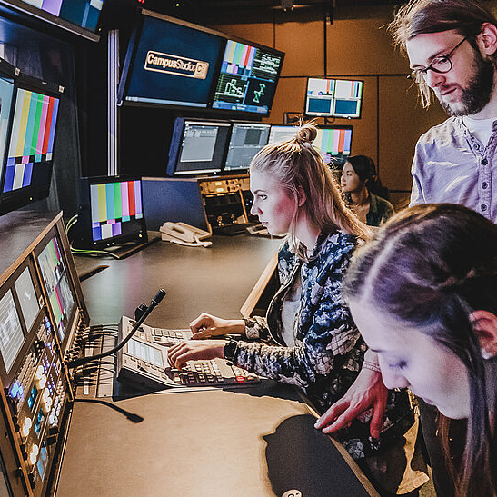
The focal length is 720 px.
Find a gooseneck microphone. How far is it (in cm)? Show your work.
Position in the image: (137, 323)
Edges: (67, 366), (165, 294)
Span in pixels = √((165 - 67)² + (366 - 294)²) = 122 px
Physical span ≈ 28.9 cm
Distance = focal length × physical span / span in pixels = 720 × 28.9 / 122 = 170.6 cm
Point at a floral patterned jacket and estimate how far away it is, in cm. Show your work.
Position in the image: (320, 342)
Edges: (283, 249), (367, 455)
Span in pixels = √((367 - 283)² + (455 - 249)²) = 222 px
Physical span ≈ 48.4 cm
Distance = focal length × physical span / span in pixels = 720 × 48.4 / 222 = 157.0 cm
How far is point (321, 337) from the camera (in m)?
1.541
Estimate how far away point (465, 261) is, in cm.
92.8
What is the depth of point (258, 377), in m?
1.572
